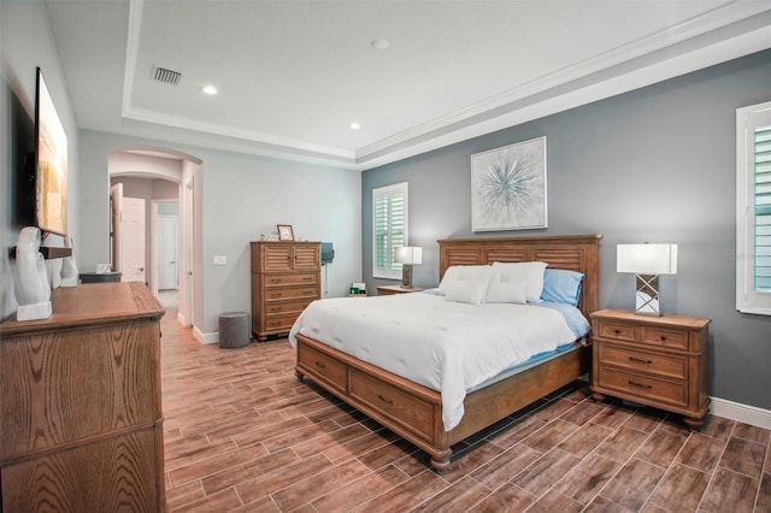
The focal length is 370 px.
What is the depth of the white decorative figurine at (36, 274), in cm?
129.0
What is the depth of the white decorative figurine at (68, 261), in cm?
258.2
